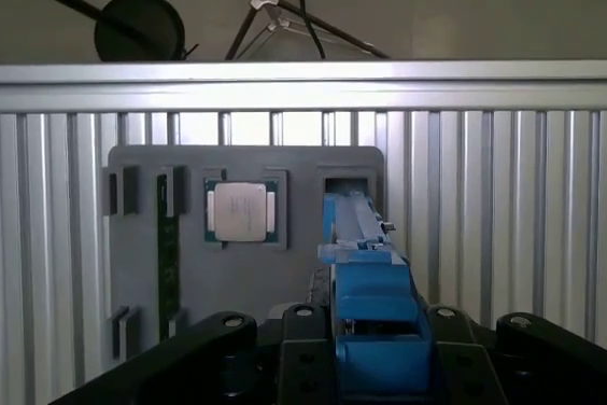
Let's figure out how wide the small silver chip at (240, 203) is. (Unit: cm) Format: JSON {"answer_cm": 3.8}
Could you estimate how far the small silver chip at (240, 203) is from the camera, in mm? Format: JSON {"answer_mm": 302}
